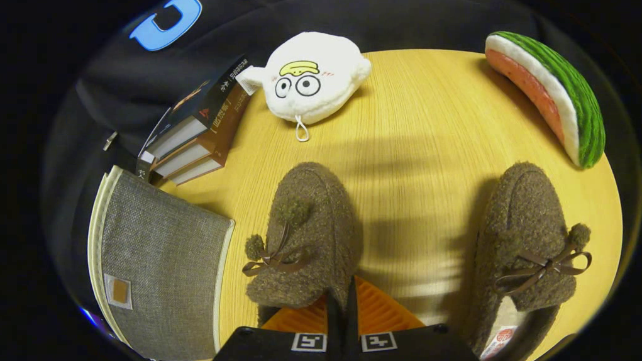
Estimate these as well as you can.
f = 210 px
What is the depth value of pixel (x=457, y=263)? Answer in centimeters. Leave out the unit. 13.6
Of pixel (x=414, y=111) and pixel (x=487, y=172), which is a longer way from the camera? pixel (x=414, y=111)
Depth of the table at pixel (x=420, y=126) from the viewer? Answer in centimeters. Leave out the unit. 23.1
